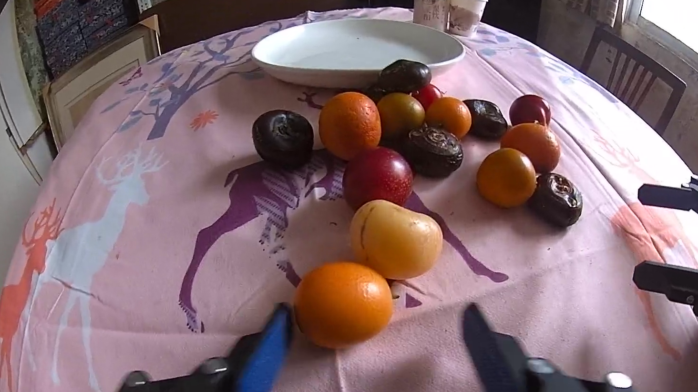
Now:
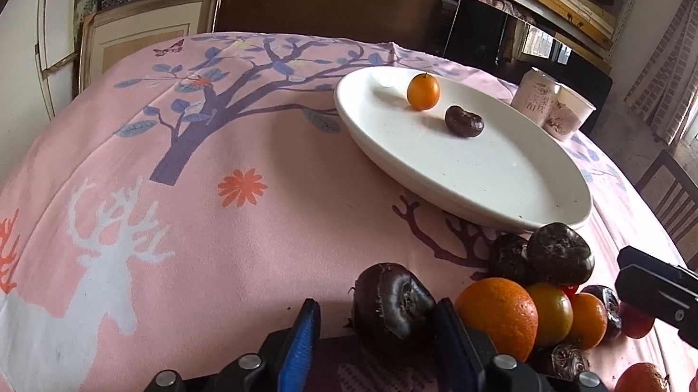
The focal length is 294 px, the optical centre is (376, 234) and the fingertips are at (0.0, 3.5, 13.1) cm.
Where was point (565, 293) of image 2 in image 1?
[414, 97]
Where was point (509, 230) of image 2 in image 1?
[376, 79]
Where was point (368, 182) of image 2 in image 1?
[282, 92]
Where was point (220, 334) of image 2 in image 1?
[200, 181]
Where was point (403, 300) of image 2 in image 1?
[277, 128]
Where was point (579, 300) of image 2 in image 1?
[435, 102]
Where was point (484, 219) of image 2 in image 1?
[358, 80]
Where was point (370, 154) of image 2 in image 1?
[278, 75]
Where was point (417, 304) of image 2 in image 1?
[292, 127]
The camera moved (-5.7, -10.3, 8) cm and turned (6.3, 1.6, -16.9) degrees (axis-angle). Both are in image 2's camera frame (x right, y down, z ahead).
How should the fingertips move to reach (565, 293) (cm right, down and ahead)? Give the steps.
In image 1: (414, 97)
Lens distortion: too large to triangulate
Depth by eye ≈ 14.3 cm
Right of the camera ≈ 11.0 cm
Down from the camera ≈ 3.4 cm
From the fingertips = (right, down, depth) − fingertips = (11.0, 3.4, 14.3) − (0.0, 3.5, 13.1) = (11.0, -0.1, 1.2) cm
Between the fingers? no
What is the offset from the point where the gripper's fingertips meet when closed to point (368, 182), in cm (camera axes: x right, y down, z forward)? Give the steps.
In image 1: (282, 92)
Lens distortion: too large to triangulate
Depth by eye ≈ 19.9 cm
Right of the camera = (x − centre x) × depth ÷ focal length = (368 − 376) × 19.9 ÷ 294 = -0.5 cm
Down from the camera = (y − centre y) × depth ÷ focal length = (182 − 234) × 19.9 ÷ 294 = -3.5 cm
From the fingertips = (right, down, depth) − fingertips = (-0.5, -3.5, 19.9) − (0.0, 3.5, 13.1) = (-0.5, -7.0, 6.8) cm
Between the fingers? no
